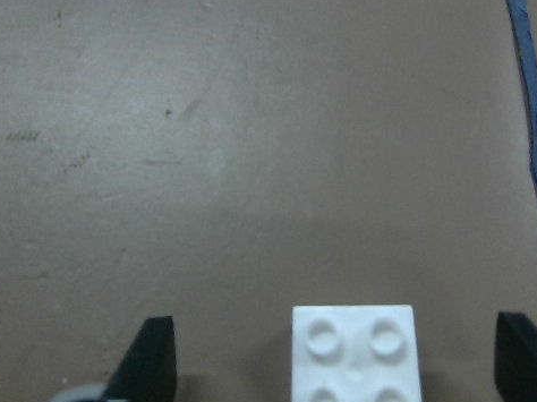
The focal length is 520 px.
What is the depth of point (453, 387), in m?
0.149
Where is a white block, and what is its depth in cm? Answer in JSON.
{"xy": [352, 352], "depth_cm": 13.2}
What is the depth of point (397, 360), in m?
0.130
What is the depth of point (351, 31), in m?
0.210
